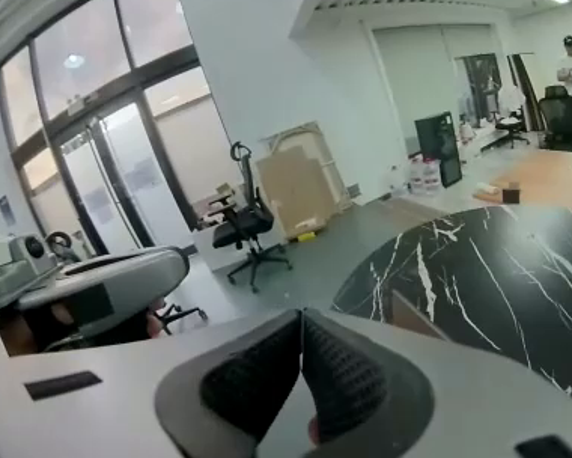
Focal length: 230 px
Which one is farther, camera-wise: the spot at (282, 26) or the spot at (365, 82)?
Answer: The spot at (365, 82).
How far is it from the spot at (282, 26) over to the spot at (97, 97), in m?
Answer: Approximately 2.82 m.
For this image, determine the depth of the spot at (420, 42). In m, please.
Answer: Approximately 2.87 m.
How far off is the spot at (211, 166) from whoever took this picture, in m?
Answer: Approximately 3.11 m.
Between the spot at (160, 29) and the spot at (420, 42), how far is it, in m?
Answer: Approximately 4.29 m.
The spot at (97, 97) is how far from the camera, in m?
Answer: Approximately 2.45 m.
How far away from the viewer does the spot at (292, 32) sit, in m?
Answer: Approximately 2.33 m.
